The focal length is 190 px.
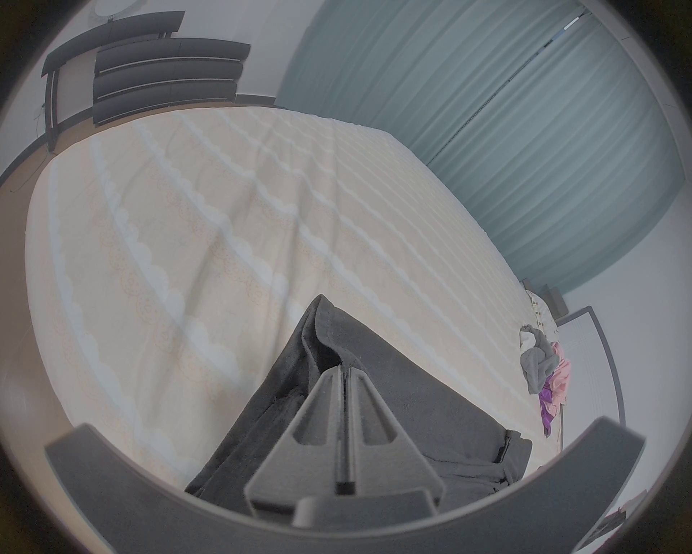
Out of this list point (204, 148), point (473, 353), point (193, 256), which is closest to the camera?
point (193, 256)

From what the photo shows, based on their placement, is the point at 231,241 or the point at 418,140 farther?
the point at 418,140

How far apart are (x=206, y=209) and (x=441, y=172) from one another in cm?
153.2

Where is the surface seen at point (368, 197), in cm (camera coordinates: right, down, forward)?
(4.5, -15.3, 34.2)

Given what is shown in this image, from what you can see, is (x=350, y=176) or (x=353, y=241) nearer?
(x=353, y=241)

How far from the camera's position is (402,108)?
1042 millimetres

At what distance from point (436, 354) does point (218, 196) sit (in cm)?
33.7

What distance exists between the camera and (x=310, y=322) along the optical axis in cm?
15.2

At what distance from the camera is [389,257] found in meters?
0.278

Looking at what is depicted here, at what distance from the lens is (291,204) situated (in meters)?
0.222

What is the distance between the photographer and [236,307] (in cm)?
13.7

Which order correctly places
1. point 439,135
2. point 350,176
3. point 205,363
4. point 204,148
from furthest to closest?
1. point 439,135
2. point 350,176
3. point 204,148
4. point 205,363

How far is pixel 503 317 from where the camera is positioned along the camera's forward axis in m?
0.467

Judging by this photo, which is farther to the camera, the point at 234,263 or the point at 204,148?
the point at 204,148

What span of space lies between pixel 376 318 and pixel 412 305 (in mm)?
76

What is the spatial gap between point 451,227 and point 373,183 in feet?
1.073

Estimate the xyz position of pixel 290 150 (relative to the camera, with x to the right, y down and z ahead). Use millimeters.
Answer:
(-102, -234, 297)

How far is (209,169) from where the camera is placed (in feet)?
0.611

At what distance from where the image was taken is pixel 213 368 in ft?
0.350

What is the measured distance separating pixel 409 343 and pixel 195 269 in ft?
0.784

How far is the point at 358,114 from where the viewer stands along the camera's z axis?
1.215 meters

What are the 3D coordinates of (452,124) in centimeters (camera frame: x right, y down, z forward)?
(74.2, -105.4, 95.7)

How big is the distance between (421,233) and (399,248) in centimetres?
12.0
